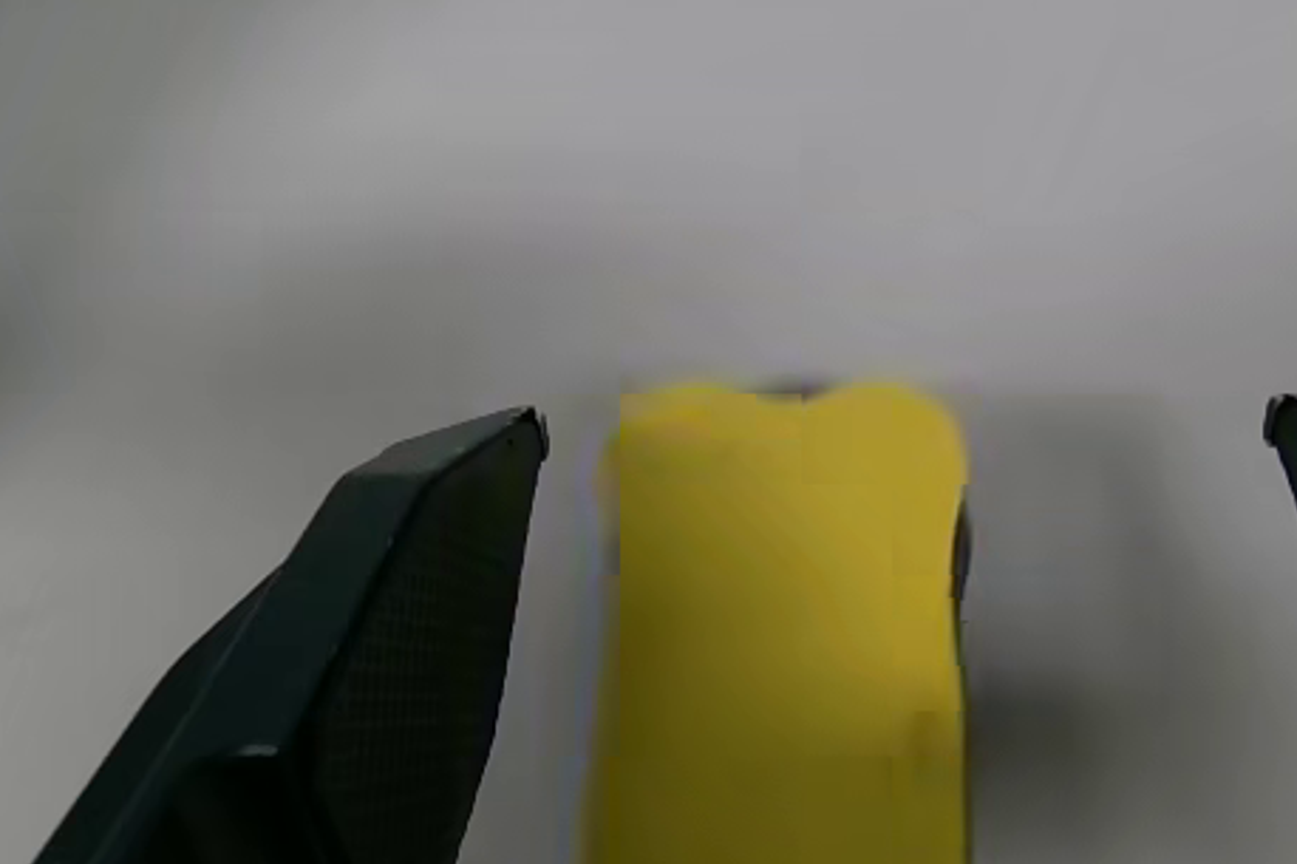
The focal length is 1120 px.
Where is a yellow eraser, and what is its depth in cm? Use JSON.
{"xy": [774, 692], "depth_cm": 9.6}
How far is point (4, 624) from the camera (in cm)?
11.7
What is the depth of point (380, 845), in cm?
6.5
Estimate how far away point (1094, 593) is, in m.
0.11
